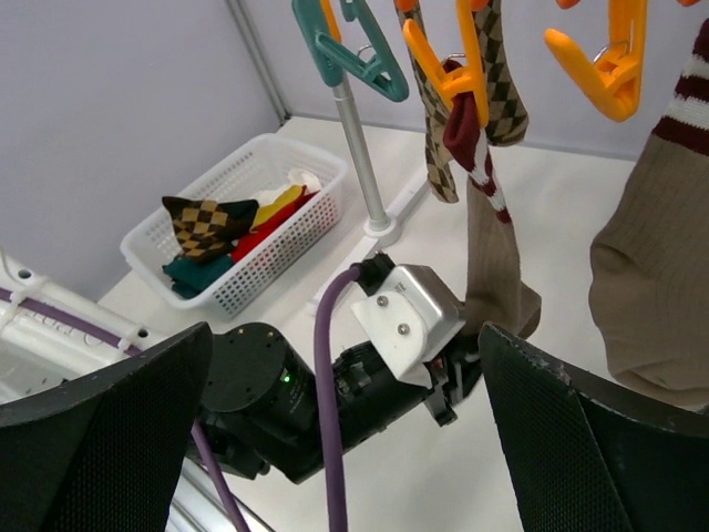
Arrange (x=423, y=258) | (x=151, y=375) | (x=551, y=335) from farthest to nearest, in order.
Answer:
(x=423, y=258) > (x=551, y=335) > (x=151, y=375)

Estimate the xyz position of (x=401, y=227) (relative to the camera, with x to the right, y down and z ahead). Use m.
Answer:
(0.077, -0.069, 0.715)

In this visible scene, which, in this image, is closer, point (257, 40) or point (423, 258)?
point (423, 258)

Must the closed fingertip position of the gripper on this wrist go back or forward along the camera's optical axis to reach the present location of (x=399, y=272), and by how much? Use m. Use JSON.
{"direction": "forward", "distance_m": 0.077}

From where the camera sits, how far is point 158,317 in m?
0.739

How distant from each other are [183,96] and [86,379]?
94.9 centimetres

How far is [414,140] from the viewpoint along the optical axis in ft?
2.855

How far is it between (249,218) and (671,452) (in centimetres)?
78.1

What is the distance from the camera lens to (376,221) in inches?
26.94

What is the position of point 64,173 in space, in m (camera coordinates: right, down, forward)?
(-0.523, -0.174, 0.774)

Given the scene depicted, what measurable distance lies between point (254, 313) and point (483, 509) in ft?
1.381

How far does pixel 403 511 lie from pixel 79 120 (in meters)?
0.816

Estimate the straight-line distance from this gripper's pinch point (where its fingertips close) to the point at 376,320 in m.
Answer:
0.088

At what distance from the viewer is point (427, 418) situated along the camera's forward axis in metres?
0.503

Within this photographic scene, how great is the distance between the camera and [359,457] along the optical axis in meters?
0.496

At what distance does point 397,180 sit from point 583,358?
1.461ft

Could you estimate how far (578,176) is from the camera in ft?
2.247

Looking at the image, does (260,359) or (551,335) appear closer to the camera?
(260,359)

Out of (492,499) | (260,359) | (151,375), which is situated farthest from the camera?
(492,499)

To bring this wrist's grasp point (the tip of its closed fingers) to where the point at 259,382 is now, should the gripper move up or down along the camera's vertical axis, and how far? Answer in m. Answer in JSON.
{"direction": "down", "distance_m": 0.040}

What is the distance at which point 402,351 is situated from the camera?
23.1 centimetres

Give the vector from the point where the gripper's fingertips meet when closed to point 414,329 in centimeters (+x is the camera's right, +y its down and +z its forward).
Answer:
(3.5, 1.1, 7.5)

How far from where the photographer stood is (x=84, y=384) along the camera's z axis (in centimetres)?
9.3

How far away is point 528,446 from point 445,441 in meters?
0.404

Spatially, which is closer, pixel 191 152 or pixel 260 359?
pixel 260 359

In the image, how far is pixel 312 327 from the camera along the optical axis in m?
0.634

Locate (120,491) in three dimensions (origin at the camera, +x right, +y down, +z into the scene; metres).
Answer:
(-0.050, 0.047, 0.091)
